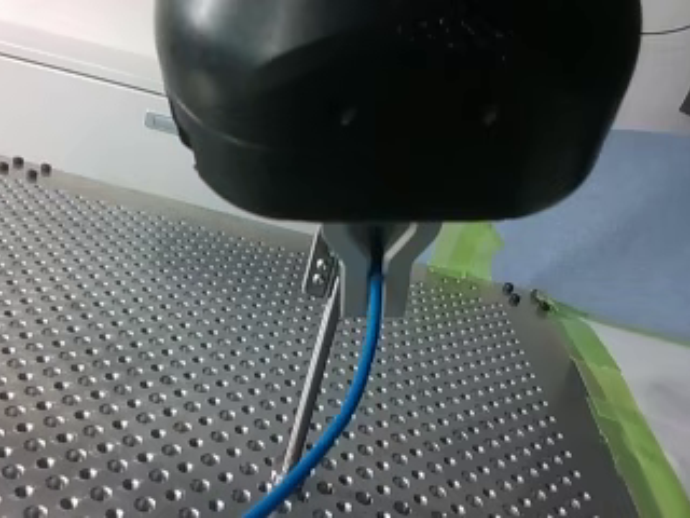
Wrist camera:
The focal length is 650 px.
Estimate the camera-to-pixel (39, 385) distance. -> 14 inches
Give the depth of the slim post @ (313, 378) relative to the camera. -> 12 inches
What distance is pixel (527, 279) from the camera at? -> 35 inches
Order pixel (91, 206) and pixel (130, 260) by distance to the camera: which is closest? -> pixel (130, 260)
